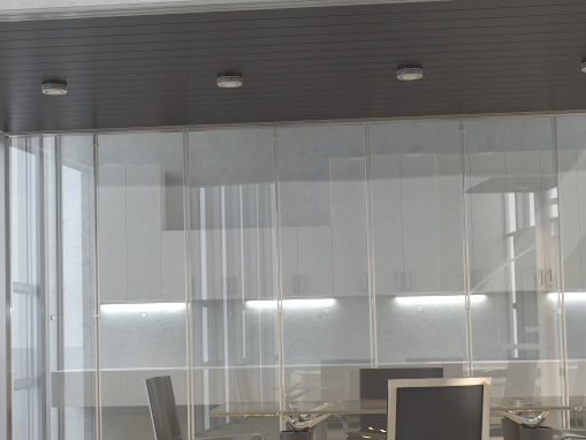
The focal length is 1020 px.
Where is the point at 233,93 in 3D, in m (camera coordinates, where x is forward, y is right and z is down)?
(6.55, -0.38, -0.80)

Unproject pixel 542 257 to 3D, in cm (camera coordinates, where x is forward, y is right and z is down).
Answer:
(731, 177, 27)

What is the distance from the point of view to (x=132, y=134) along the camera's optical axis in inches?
296

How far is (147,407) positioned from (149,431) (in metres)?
0.17

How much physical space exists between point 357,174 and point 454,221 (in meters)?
0.77

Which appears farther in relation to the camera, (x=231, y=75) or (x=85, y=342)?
(x=85, y=342)

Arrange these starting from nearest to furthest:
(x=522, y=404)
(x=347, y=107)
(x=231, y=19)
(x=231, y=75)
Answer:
1. (x=231, y=19)
2. (x=522, y=404)
3. (x=231, y=75)
4. (x=347, y=107)

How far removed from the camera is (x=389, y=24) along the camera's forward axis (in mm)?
5211

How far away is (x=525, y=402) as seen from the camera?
5790 millimetres

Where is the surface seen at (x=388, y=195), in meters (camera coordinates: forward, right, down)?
(7.41, 0.69, -0.18)

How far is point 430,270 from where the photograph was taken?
24.0ft

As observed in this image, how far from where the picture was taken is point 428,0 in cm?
482

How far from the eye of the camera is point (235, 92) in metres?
6.52

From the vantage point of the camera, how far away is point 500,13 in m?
5.09

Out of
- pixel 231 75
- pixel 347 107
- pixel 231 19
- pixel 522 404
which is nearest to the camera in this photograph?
pixel 231 19

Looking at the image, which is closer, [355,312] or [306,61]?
[306,61]

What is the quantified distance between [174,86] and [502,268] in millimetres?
2688

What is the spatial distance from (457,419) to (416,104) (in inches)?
103

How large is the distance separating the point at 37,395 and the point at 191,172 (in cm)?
199

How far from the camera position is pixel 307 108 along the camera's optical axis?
7037 millimetres

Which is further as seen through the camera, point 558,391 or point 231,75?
point 558,391

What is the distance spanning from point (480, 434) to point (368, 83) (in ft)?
7.71

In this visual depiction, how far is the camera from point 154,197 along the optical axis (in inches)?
294
